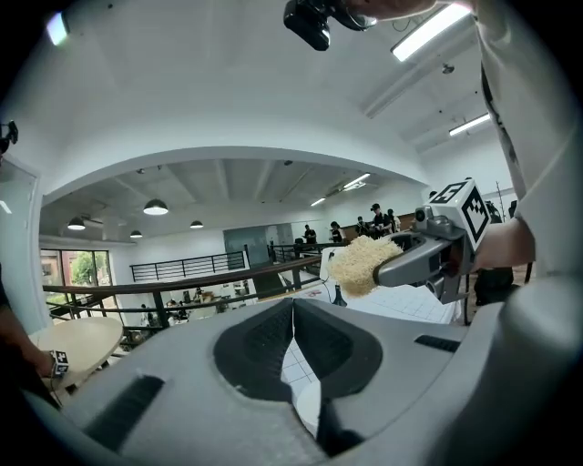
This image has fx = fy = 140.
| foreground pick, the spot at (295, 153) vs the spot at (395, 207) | The spot at (295, 153) |
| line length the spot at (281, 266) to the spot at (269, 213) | 586 cm |
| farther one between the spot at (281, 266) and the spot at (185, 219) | The spot at (185, 219) |
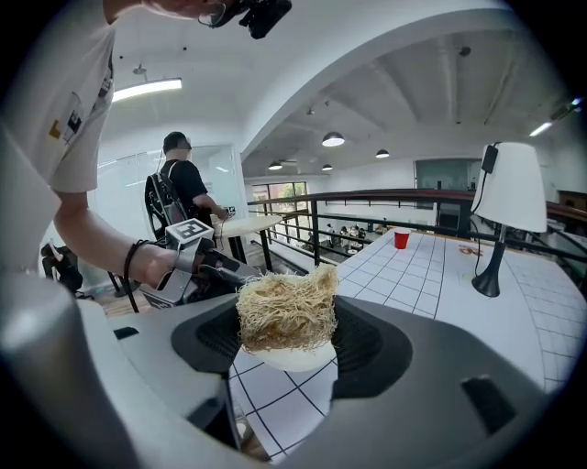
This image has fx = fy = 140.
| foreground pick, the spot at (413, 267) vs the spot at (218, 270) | The spot at (218, 270) |
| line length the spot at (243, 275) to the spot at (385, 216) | 757 cm |
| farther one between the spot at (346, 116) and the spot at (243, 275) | The spot at (346, 116) |
